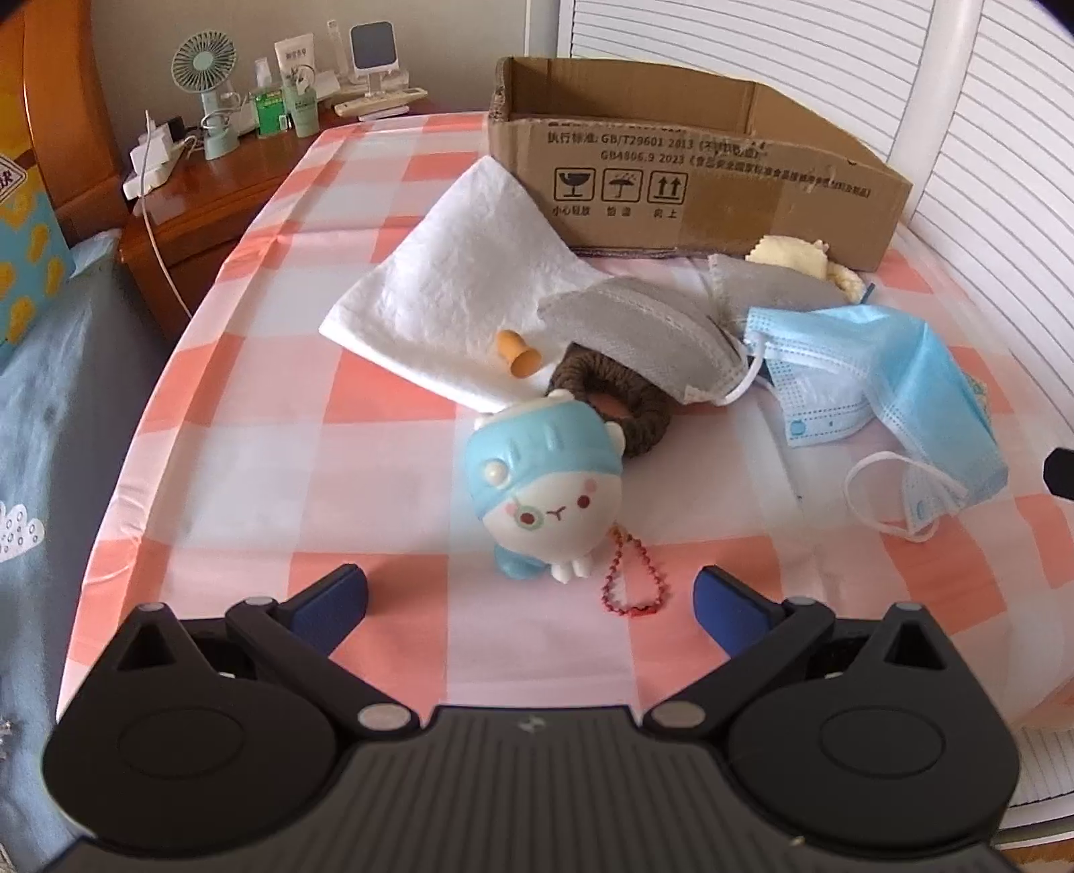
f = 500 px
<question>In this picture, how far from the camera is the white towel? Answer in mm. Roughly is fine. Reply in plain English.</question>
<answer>About 210 mm from the camera.</answer>
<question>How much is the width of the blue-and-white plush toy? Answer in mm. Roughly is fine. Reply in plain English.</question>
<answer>That'd be about 42 mm.</answer>
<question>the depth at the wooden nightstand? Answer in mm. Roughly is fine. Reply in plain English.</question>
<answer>The wooden nightstand sits about 438 mm away.</answer>
